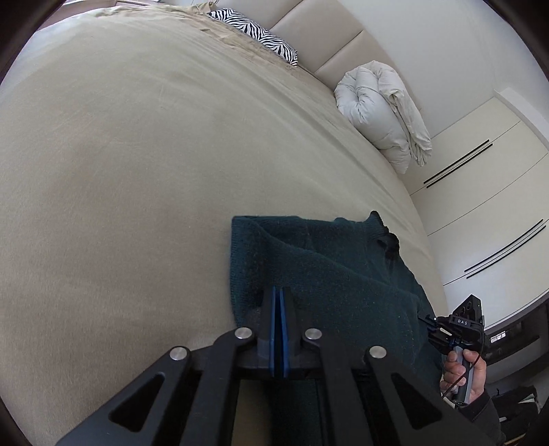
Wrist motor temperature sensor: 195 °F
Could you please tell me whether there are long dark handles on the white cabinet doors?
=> Yes, the white cabinet doors have long dark handles.
How far is point x=188, y=282 from the rolled white duvet seen at x=381, y=113?
=> Approx. 1.142 metres.
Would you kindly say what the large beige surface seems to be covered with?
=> It seems to be covered with a smooth woven fabric.
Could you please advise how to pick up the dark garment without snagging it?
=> Pinch a fold gently and lift slowly.
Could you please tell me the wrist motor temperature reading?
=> 195 °F
The dark teal knitted sweater seen at x=329, y=274 vs the beige bed seen at x=120, y=154: is the first one farther from the camera? Write 1 for yes and 0 for no.
=> 1
Camera-to-rolled white duvet seen at x=381, y=113 range?
=> Approx. 0.835 metres.
